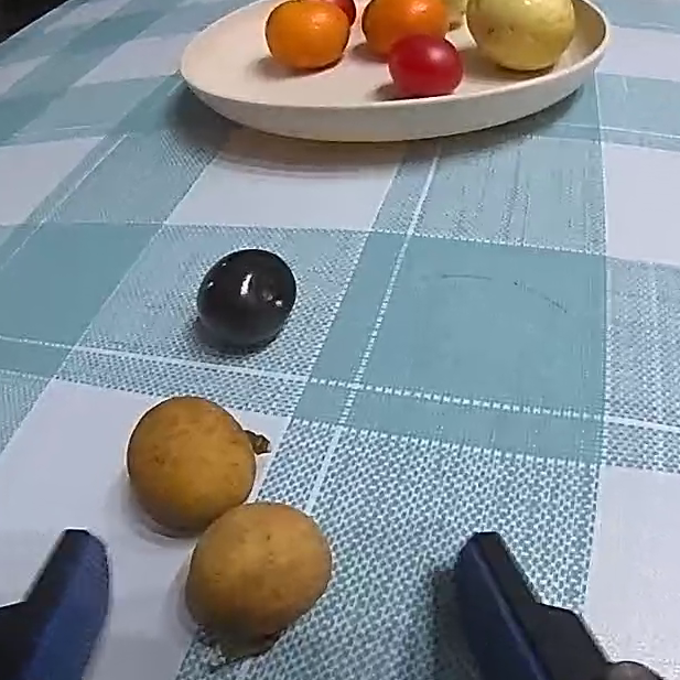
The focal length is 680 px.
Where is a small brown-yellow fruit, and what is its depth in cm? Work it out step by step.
Location: (191, 456)
Edge pixels: (150, 517), (227, 413)
Apparent size = √((227 - 150)² + (517 - 413)²) = 129 px
Physical size ≈ 3.0 cm
Depth = focal length · physical size / apparent size = 680 · 3.0 / 129 = 15.8 cm
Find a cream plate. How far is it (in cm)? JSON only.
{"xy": [234, 74], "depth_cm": 32.4}
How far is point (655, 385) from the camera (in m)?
0.163
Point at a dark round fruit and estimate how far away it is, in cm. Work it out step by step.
Location: (246, 302)
Edge pixels: (246, 250), (246, 348)
Apparent size = 348 - 250 = 98 px
Physical size ≈ 2.9 cm
Depth = focal length · physical size / apparent size = 680 · 2.9 / 98 = 20.1 cm
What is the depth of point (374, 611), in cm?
14.0
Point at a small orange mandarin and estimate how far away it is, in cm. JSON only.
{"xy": [306, 33], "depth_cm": 30.9}
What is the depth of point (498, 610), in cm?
9.7
